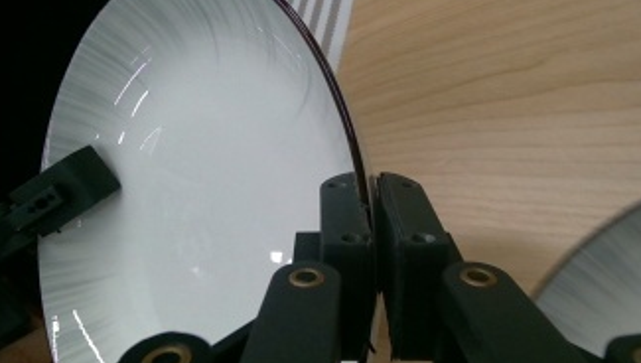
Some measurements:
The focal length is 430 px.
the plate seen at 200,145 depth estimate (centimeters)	17.5
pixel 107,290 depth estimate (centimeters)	19.6
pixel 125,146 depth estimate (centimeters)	19.3
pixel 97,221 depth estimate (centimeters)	20.0
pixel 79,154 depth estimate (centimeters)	18.5
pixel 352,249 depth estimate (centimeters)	7.7
